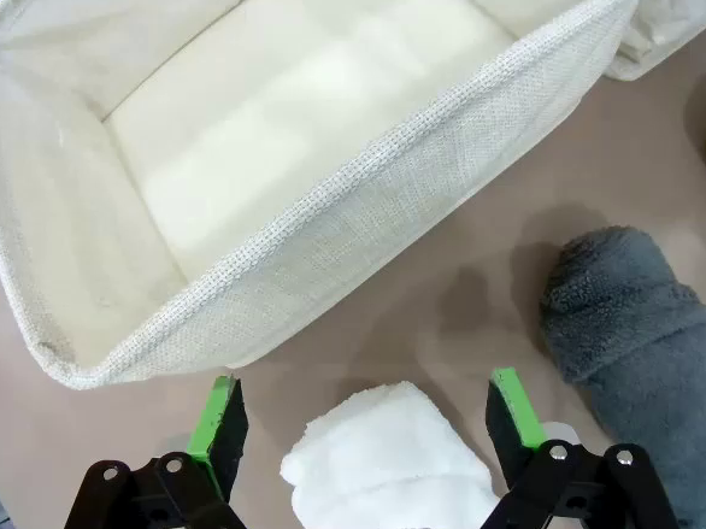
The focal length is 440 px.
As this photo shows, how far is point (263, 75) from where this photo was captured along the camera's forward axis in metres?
0.264

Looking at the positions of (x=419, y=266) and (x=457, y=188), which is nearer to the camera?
(x=457, y=188)

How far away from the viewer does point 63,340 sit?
13.2 cm

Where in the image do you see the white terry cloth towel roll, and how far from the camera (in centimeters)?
[384, 463], 16.9 centimeters

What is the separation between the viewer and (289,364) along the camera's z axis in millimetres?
247

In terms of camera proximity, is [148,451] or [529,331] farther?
[148,451]

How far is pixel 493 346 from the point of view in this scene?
0.231 metres

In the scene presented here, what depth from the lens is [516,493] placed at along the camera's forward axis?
0.260ft

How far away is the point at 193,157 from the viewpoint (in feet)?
0.868

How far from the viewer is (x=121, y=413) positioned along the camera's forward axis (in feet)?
0.854

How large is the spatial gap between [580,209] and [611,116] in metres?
0.069

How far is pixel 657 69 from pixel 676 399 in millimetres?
223

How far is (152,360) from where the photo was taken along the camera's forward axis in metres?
0.132

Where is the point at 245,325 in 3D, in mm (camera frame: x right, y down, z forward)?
(-41, 23, 162)

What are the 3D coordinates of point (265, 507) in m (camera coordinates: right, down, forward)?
(-0.055, 0.151, 0.239)

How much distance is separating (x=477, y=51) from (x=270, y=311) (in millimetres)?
202

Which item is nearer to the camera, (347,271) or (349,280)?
(347,271)

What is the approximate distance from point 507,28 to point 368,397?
0.760 ft
